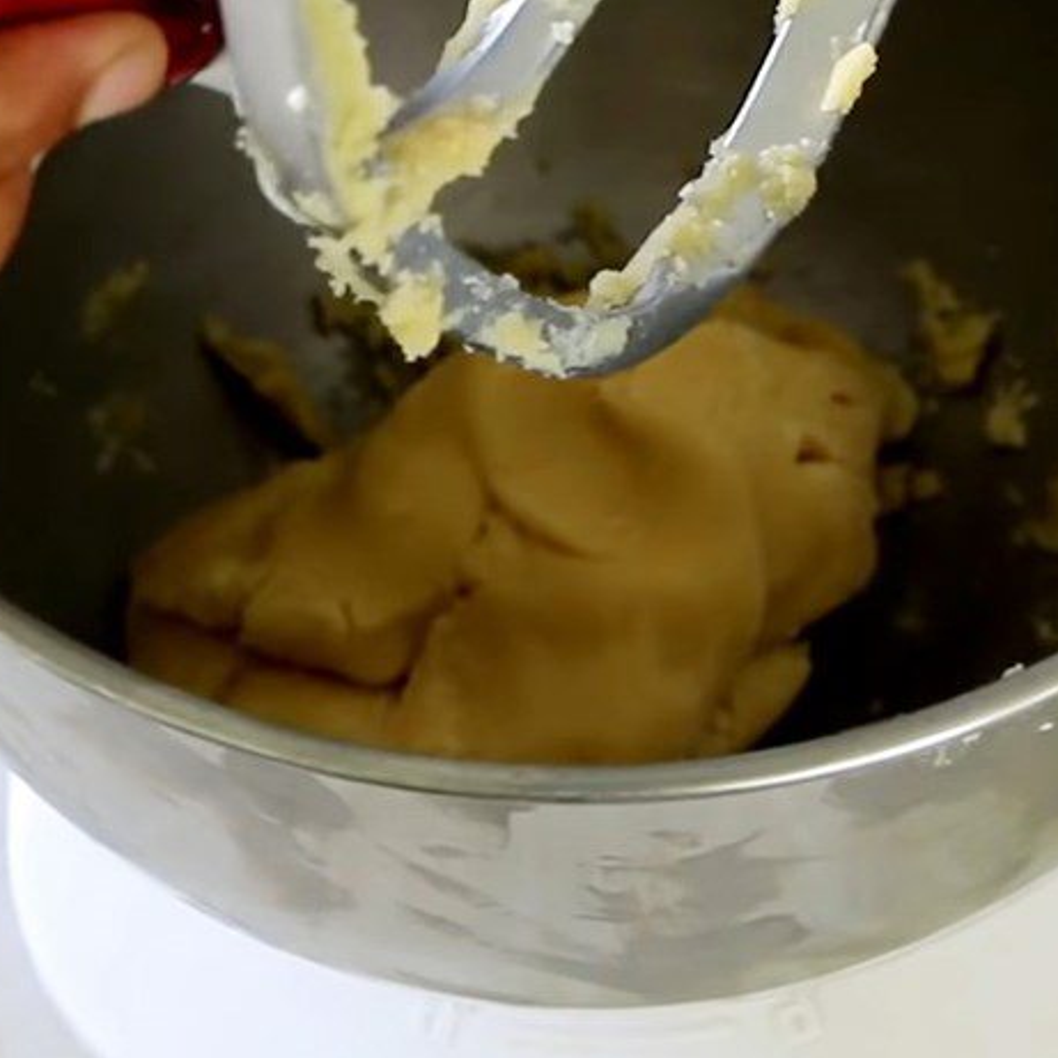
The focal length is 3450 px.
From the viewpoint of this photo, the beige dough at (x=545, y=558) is 26.2 inches away.
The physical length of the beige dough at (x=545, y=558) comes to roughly 6.1 inches.
